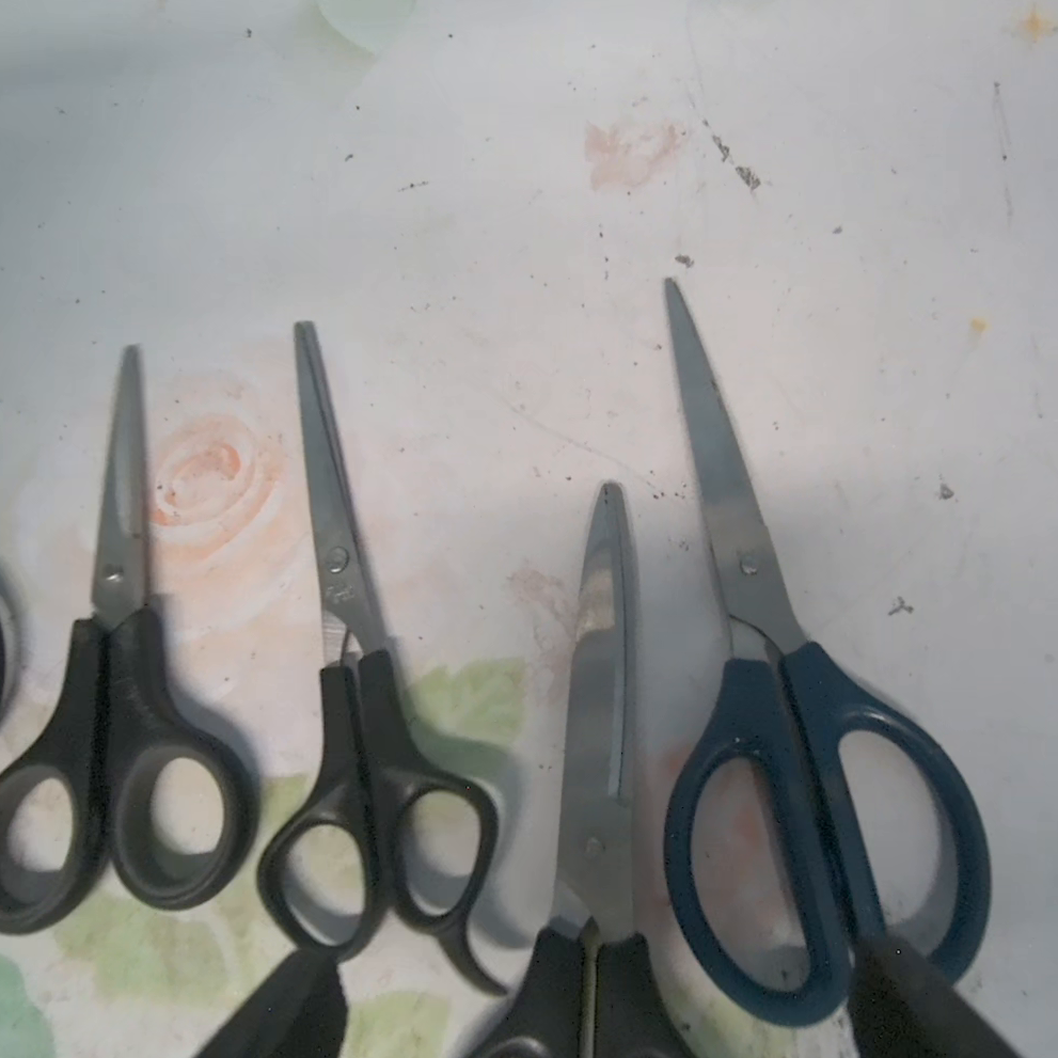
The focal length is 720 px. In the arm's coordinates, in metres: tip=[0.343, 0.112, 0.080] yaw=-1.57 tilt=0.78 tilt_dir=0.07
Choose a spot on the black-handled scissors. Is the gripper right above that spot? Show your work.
Black-handled scissors: pixel (114, 736)
Spot straight below the gripper: (595, 903)
Error right in the picture ≈ -0.115 m
Error up in the picture ≈ 0.033 m
Picture right, in the arm's axes = (cos(yaw), sin(yaw)) = (cos(-1.57), sin(-1.57)) = (0.001, -1.000)
Picture up, in the arm's axes = (-sin(yaw), cos(yaw)) = (1.000, 0.001)
Move = error right × picture right + error up × picture up = -0.115 × (0.001, -1.000) + 0.033 × (1.000, 0.001) = (0.033, 0.115) m
Goal = tip + move = (0.343, 0.112) + (0.033, 0.115) = (0.376, 0.227) m
Distance to move = √(0.033² + 0.115²) = 0.120 m
Lined up (within 0.02 m)? 0.120 ≥ 0.02, so no
